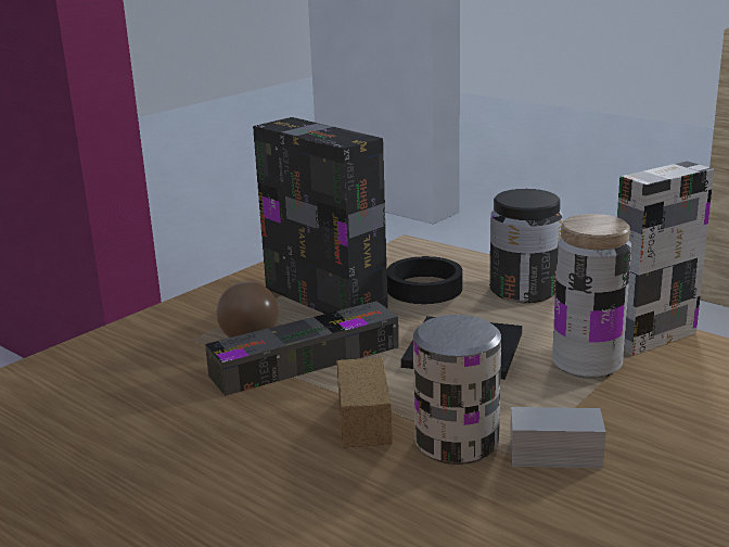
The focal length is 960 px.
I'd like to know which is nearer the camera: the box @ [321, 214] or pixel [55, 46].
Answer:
the box @ [321, 214]
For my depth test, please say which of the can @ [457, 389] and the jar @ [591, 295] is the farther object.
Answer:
the jar
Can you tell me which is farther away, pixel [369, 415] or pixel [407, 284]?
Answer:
pixel [407, 284]
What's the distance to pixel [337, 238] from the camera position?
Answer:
about 104.9 cm
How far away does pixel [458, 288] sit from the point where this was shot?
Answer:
about 113.9 cm
